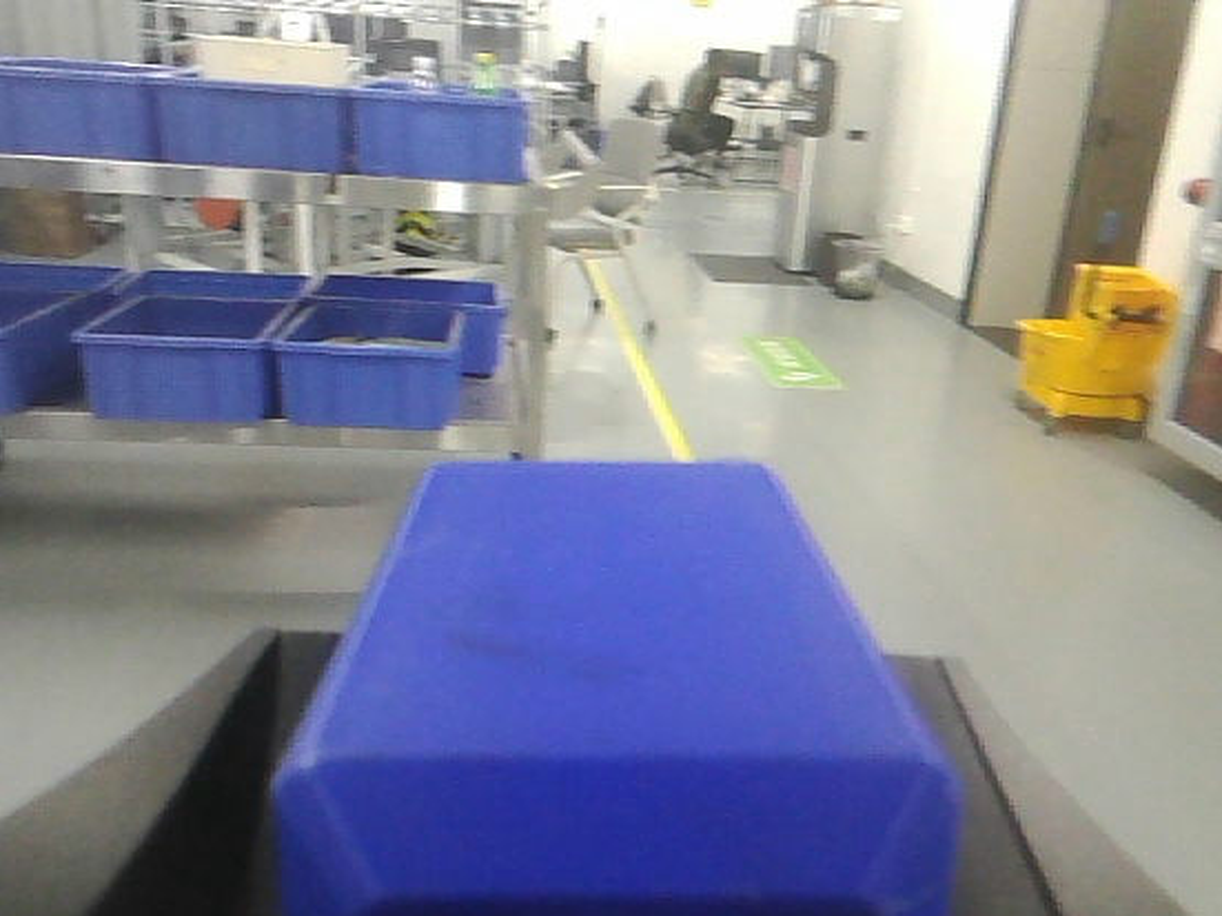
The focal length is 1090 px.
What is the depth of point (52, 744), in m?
1.814
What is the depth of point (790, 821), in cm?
6.9
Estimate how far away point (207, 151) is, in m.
1.587
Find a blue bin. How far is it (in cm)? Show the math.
Location: (395, 378)
Opposite edges: (279, 360), (457, 368)
Span in pixels = √((457 - 279)² + (368 - 360)²) = 178 px
Actual span ≈ 26.4 cm
Depth = focal length × actual span / span in pixels = 1090 × 26.4 / 178 = 161.7 cm
